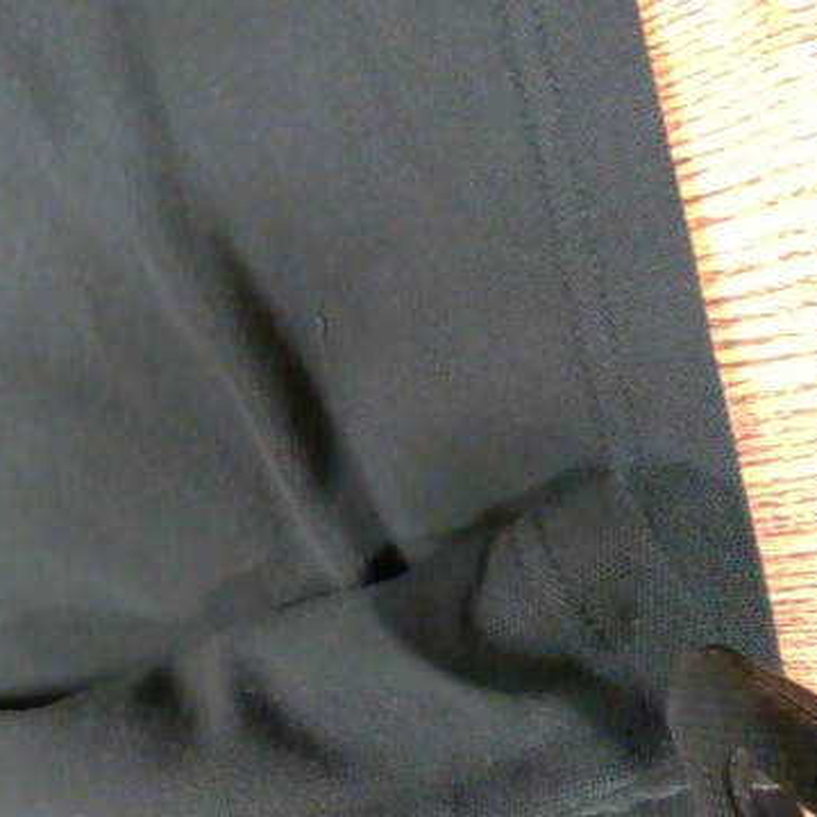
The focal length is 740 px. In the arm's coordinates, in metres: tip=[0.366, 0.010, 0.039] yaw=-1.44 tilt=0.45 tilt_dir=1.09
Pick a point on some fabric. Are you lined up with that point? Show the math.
Fabric: at (169, 366)
Where the gripper would land: (431, 550)
Offset right in the picture ≈ -0.058 m
Offset up in the picture ≈ 0.032 m
Picture right, in the arm's axes = (cos(yaw), sin(yaw)) = (cos(-1.44), sin(-1.44)) = (0.130, -0.991)
Picture up, in the arm's axes = (-sin(yaw), cos(yaw)) = (0.991, 0.130)
Move = offset right × picture right + offset up × picture up = -0.058 × (0.130, -0.991) + 0.032 × (0.991, 0.130) = (0.024, 0.062) m
Target = tip + move = (0.366, 0.010) + (0.024, 0.062) = (0.390, 0.072) m
Distance to move = √(0.024² + 0.062²) = 0.066 m
Lined up (within 0.02 m)? 0.066 ≥ 0.02, so no
